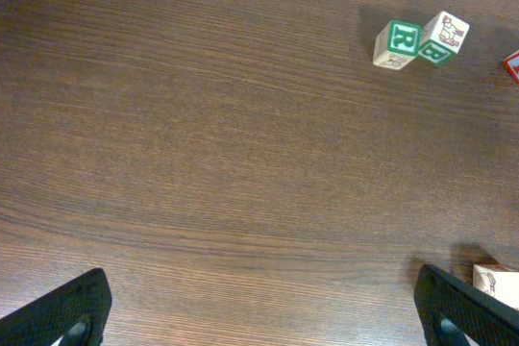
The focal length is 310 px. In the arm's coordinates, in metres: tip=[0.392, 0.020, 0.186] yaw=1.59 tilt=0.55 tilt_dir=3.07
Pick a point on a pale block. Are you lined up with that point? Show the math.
Pale block: at (502, 283)
Spot straight below the gripper: (250, 229)
Error right in the image ≈ 0.220 m
Error up in the image ≈ -0.042 m
Image right, in the arm's axes = (cos(yaw), sin(yaw)) = (cos(1.59), sin(1.59)) = (-0.019, 1.000)
Image up, in the arm's axes = (-sin(yaw), cos(yaw)) = (-1.000, -0.019)
Move = error right × image right + error up × image up = 0.220 × (-0.019, 1.000) + (-0.042) × (-1.000, -0.019) = (0.038, 0.221) m
Goal = tip + move = (0.392, 0.020) + (0.038, 0.221) = (0.430, 0.241) m
Length of the move = √(0.038² + 0.221²) = 0.224 m
Lined up (within 0.02 m)? 0.224 ≥ 0.02, so no
